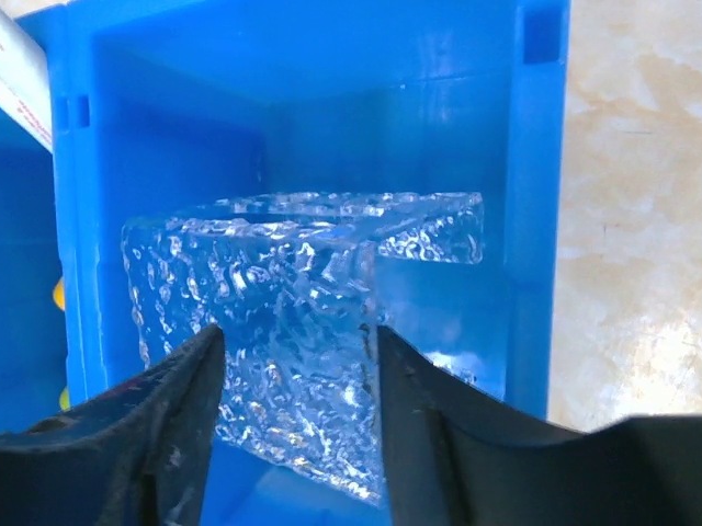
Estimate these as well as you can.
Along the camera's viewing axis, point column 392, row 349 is twelve centimetres out.
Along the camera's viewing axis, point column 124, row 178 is sixteen centimetres out.
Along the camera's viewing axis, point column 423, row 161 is twenty-two centimetres out.
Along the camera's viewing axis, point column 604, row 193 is twenty centimetres out.
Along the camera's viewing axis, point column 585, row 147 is twenty centimetres out.
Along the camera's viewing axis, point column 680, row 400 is twenty centimetres out.
